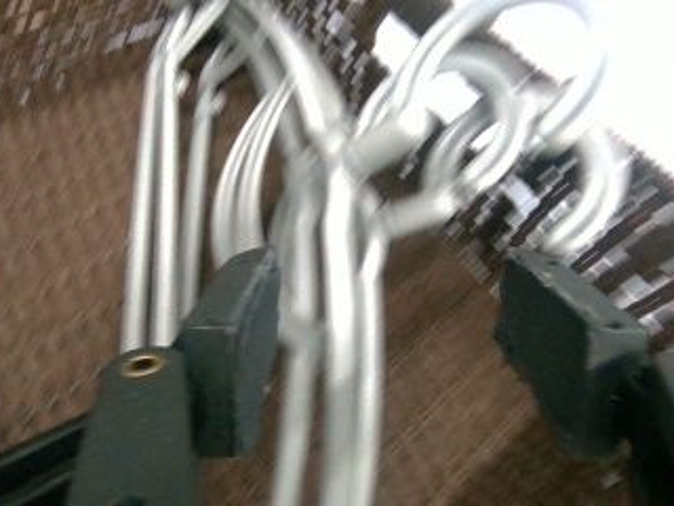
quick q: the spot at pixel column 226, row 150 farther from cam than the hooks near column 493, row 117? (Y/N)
Y

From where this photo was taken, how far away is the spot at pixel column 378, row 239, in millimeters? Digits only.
170

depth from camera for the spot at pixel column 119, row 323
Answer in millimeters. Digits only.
215

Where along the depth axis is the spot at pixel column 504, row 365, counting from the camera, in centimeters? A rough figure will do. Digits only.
22

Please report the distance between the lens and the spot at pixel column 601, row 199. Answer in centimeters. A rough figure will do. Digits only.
14

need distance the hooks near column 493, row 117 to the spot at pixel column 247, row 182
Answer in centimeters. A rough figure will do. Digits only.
12

